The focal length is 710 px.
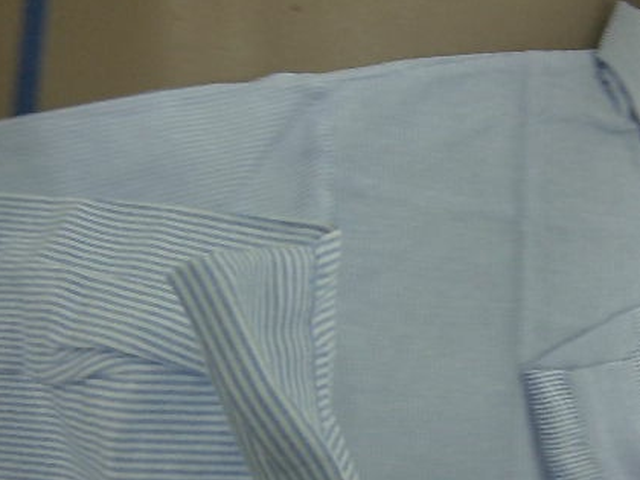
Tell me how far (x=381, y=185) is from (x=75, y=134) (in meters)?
0.14

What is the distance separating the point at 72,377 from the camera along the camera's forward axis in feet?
0.93

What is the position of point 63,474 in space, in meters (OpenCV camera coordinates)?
(-0.100, 0.092, 0.273)

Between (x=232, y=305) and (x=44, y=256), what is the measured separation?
147 mm

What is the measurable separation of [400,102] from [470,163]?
0.159ft

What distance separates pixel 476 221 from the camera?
366mm

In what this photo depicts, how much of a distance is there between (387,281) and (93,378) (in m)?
0.14

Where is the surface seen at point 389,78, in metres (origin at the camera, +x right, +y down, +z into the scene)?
(0.036, -0.082, 0.369)

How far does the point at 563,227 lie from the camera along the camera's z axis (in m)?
0.38

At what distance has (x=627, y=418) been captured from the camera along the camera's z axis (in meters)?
0.36

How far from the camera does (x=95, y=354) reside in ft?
0.95

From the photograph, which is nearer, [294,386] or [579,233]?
[294,386]

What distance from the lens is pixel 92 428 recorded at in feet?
0.92

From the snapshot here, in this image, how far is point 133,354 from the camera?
29.3 cm

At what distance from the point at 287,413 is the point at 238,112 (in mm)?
197

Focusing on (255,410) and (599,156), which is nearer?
(255,410)

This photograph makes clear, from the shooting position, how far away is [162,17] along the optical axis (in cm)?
33.5

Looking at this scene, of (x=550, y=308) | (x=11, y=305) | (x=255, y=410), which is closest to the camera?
(x=255, y=410)

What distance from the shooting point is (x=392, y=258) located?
0.34 meters

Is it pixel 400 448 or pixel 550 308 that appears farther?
pixel 550 308

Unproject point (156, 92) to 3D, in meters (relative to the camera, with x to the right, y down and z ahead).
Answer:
(-0.073, -0.066, 0.325)

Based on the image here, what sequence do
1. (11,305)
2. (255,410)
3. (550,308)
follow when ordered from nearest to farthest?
(255,410) → (11,305) → (550,308)

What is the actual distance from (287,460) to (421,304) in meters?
0.19
